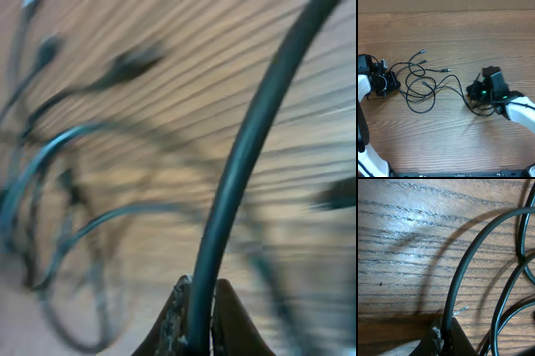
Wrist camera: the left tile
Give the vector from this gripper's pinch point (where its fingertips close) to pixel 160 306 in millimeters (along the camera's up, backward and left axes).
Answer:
(-42, -100, 20)

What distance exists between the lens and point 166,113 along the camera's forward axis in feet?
0.595

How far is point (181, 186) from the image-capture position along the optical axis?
177 mm

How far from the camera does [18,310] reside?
34.8cm

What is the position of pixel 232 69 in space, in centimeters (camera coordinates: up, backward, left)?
(5.1, -14.9, -2.6)

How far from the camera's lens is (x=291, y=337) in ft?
0.445

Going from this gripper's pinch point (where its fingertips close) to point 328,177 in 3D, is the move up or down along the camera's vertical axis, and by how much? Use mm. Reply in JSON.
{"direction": "up", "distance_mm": 35}

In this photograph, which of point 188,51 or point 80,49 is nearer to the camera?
point 188,51

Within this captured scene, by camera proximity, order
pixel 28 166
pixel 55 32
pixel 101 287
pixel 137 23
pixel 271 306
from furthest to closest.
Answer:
pixel 28 166, pixel 55 32, pixel 101 287, pixel 137 23, pixel 271 306

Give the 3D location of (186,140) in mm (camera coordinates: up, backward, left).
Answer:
(20, -172, -5)

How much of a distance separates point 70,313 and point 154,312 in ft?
0.353

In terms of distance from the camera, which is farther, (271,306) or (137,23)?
(137,23)

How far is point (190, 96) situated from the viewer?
0.552 ft

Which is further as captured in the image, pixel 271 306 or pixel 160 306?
pixel 160 306

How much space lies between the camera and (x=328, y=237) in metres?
0.122

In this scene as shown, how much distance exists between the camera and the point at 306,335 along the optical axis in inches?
5.15

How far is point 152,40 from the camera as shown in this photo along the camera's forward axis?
18.6 centimetres

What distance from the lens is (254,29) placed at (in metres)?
0.140

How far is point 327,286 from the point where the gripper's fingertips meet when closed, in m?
0.059

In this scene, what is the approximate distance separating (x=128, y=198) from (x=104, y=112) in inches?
2.42

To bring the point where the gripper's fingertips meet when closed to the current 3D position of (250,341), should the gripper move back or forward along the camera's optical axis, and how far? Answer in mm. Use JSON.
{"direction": "back", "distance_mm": 36}

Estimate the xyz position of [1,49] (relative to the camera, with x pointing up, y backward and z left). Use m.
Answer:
(0.129, -0.340, 0.176)

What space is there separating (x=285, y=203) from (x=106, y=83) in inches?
5.76

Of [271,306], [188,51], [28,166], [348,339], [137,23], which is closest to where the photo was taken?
[348,339]

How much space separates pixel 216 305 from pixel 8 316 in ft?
1.223

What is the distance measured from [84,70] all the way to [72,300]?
0.179 meters

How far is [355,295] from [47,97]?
0.264 meters
